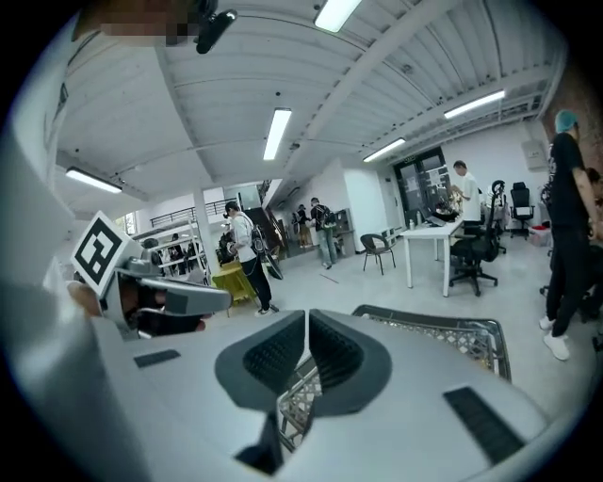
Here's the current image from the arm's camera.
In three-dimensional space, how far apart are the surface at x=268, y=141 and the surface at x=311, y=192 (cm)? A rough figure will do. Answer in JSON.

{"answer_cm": 328}

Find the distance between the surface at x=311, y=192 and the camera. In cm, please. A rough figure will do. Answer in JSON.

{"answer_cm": 504}

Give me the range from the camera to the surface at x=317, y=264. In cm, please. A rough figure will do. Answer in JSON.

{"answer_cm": 383}

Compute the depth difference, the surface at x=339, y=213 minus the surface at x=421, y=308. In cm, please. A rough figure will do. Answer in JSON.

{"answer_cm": 283}

